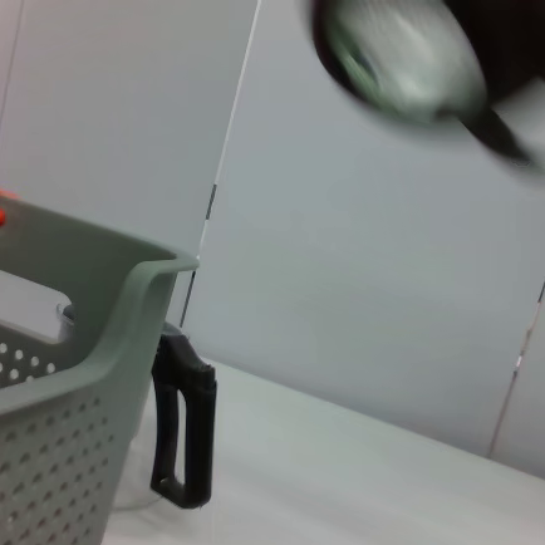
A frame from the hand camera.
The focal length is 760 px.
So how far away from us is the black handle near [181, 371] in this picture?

481 millimeters.

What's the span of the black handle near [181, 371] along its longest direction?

109 millimeters.

